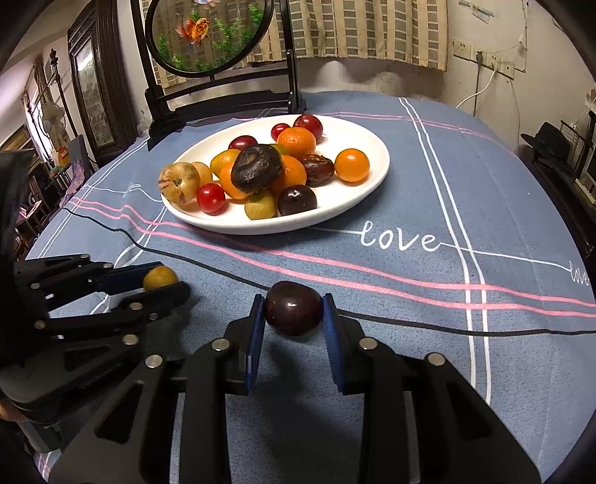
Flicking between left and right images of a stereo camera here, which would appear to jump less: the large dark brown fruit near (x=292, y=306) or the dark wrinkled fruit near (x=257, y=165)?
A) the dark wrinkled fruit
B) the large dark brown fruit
A
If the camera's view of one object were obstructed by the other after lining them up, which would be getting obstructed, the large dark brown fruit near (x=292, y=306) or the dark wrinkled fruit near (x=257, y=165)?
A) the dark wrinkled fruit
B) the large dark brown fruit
A
